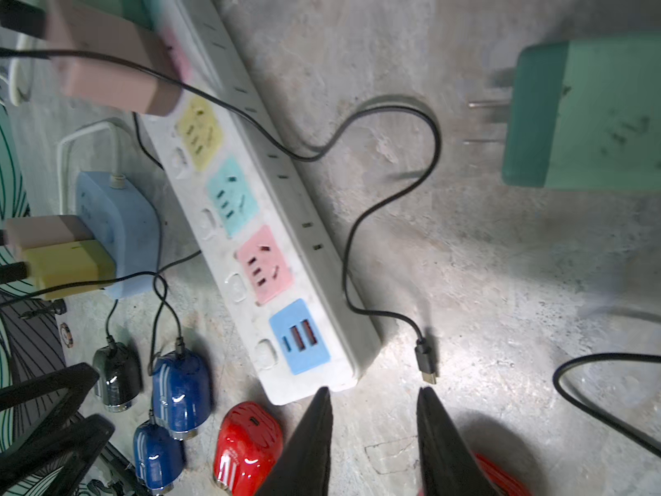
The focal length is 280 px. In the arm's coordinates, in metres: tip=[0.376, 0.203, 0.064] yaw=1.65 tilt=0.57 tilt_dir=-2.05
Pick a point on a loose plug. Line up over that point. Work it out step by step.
Loose plug: pixel (425, 365)
Going straight down, the gripper lands at: (426, 329)
Gap right in the picture ≈ 0.003 m
Gap up in the picture ≈ -0.016 m
Picture right, in the arm's axes = (cos(yaw), sin(yaw)) = (cos(1.65), sin(1.65)) = (-0.079, 0.997)
Picture up, in the arm's axes = (-sin(yaw), cos(yaw)) = (-0.997, -0.079)
Move = gap right * picture right + gap up * picture up = 0.003 * (-0.079, 0.997) + (-0.016) * (-0.997, -0.079) = (0.016, 0.004) m
New position = tip + move = (0.376, 0.203) + (0.016, 0.004) = (0.392, 0.207) m
Distance to move = sqrt(0.016^2 + 0.004^2) = 0.016 m
Already lined up (within 0.02 m)? 0.016 < 0.02, so yes
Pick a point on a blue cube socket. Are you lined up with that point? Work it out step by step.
Blue cube socket: pixel (116, 232)
Going straight down, the gripper lands at: (426, 329)
Gap right in the picture ≈ -0.266 m
Gap up in the picture ≈ 0.033 m
Picture right, in the arm's axes = (cos(yaw), sin(yaw)) = (cos(1.65), sin(1.65)) = (-0.079, 0.997)
Picture up, in the arm's axes = (-sin(yaw), cos(yaw)) = (-0.997, -0.079)
Move = gap right * picture right + gap up * picture up = -0.266 * (-0.079, 0.997) + 0.033 * (-0.997, -0.079) = (-0.012, -0.268) m
New position = tip + move = (0.376, 0.203) + (-0.012, -0.268) = (0.364, -0.065) m
Distance to move = sqrt((-0.012)^2 + (-0.268)^2) = 0.268 m
Lined up (within 0.02 m)? 0.268 >= 0.02, so no
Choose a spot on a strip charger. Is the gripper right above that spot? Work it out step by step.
Strip charger: pixel (112, 77)
Going straight down, the gripper lands at: (426, 329)
Gap right in the picture ≈ -0.143 m
Gap up in the picture ≈ 0.118 m
Picture right, in the arm's axes = (cos(yaw), sin(yaw)) = (cos(1.65), sin(1.65)) = (-0.079, 0.997)
Picture up, in the arm's axes = (-sin(yaw), cos(yaw)) = (-0.997, -0.079)
Move = gap right * picture right + gap up * picture up = -0.143 * (-0.079, 0.997) + 0.118 * (-0.997, -0.079) = (-0.106, -0.152) m
New position = tip + move = (0.376, 0.203) + (-0.106, -0.152) = (0.270, 0.051) m
Distance to move = sqrt((-0.106)^2 + (-0.152)^2) = 0.185 m
Lined up (within 0.02 m)? 0.185 >= 0.02, so no
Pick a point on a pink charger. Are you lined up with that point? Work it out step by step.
Pink charger: pixel (48, 232)
Going straight down, the gripper lands at: (426, 329)
Gap right in the picture ≈ -0.315 m
Gap up in the picture ≈ 0.033 m
Picture right, in the arm's axes = (cos(yaw), sin(yaw)) = (cos(1.65), sin(1.65)) = (-0.079, 0.997)
Picture up, in the arm's axes = (-sin(yaw), cos(yaw)) = (-0.997, -0.079)
Move = gap right * picture right + gap up * picture up = -0.315 * (-0.079, 0.997) + 0.033 * (-0.997, -0.079) = (-0.008, -0.317) m
New position = tip + move = (0.376, 0.203) + (-0.008, -0.317) = (0.368, -0.114) m
Distance to move = sqrt((-0.008)^2 + (-0.317)^2) = 0.317 m
Lined up (within 0.02 m)? 0.317 >= 0.02, so no
